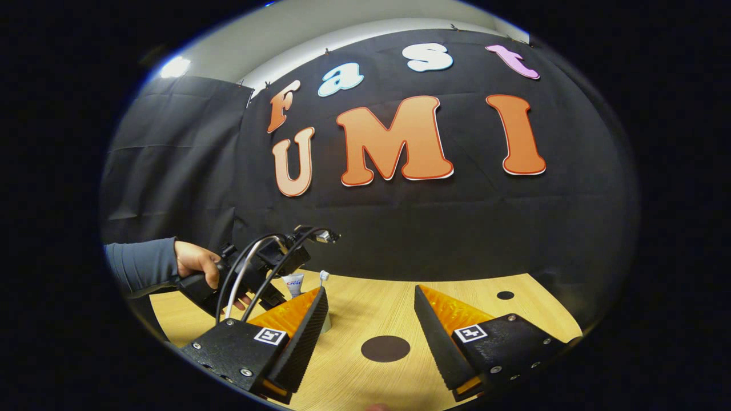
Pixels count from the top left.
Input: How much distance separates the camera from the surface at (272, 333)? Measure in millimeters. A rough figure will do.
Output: Roughly 64 mm.
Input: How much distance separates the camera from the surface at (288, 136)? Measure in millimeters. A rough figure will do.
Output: Roughly 699 mm.
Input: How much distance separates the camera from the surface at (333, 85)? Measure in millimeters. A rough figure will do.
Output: Roughly 582 mm.
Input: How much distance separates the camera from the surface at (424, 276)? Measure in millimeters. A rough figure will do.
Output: Roughly 539 mm.
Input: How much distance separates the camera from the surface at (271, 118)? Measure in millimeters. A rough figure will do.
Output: Roughly 749 mm.
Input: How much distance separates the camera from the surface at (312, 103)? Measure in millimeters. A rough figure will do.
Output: Roughly 632 mm.
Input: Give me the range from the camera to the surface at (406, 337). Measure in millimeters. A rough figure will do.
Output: 264 mm.
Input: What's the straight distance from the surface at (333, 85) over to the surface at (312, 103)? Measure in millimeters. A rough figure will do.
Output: Best guess: 127 mm.
